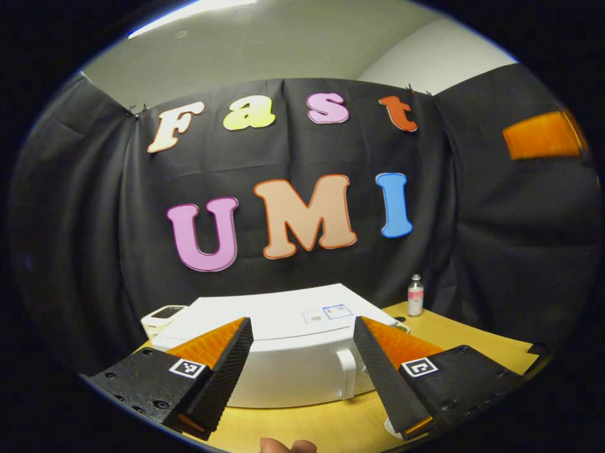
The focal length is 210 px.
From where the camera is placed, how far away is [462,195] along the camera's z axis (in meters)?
0.72

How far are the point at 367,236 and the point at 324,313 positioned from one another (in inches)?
18.82

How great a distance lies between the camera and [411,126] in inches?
31.41

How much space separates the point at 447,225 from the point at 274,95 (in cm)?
105.9

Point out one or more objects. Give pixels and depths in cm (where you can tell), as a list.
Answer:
- top label [329, 313]: 32.2 cm
- table [471, 339]

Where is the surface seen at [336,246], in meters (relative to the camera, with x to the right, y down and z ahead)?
(0.124, 0.081, 0.718)

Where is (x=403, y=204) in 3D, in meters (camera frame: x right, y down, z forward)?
(0.415, -0.103, 0.751)

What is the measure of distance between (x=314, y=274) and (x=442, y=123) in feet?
3.83

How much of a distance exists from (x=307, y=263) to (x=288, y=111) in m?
0.72

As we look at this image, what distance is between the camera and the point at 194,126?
0.70 m

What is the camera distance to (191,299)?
64.8 centimetres

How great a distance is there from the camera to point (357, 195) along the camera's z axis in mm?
737

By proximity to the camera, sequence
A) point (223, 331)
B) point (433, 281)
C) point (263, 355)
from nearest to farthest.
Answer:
1. point (223, 331)
2. point (263, 355)
3. point (433, 281)

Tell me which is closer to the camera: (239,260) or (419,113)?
(239,260)

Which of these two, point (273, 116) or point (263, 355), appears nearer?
point (263, 355)

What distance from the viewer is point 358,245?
28.81 inches

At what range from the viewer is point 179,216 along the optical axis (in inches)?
25.77

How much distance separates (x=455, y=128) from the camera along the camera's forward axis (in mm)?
703
